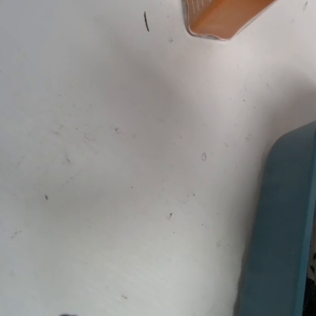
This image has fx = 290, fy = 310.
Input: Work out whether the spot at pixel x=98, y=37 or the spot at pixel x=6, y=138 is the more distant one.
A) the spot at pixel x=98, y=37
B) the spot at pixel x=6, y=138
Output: A)
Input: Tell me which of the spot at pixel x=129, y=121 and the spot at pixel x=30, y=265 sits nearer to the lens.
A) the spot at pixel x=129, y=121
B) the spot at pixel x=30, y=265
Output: B)
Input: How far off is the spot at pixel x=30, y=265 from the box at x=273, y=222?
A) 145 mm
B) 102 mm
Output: A)
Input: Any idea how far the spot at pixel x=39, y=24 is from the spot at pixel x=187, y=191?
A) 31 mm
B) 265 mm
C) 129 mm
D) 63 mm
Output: C)
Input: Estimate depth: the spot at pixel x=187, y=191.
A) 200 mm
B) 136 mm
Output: A)
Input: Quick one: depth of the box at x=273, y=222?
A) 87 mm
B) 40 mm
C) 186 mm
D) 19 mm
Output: C)
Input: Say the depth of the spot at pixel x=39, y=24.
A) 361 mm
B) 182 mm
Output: B)
